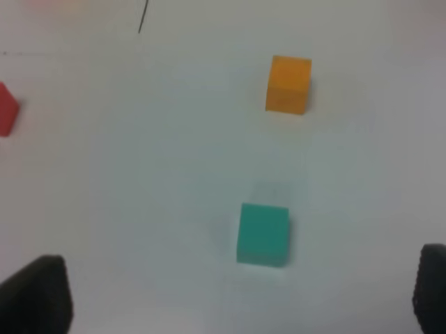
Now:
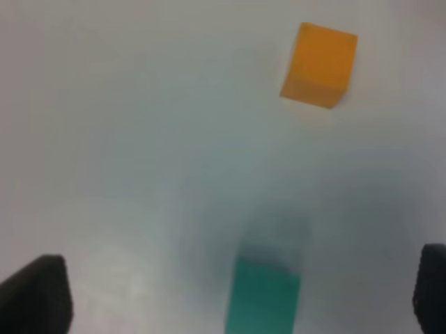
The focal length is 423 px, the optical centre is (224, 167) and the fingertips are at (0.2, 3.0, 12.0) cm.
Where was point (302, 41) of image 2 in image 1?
[274, 66]
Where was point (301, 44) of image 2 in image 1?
[274, 67]
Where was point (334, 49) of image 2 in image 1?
[296, 68]
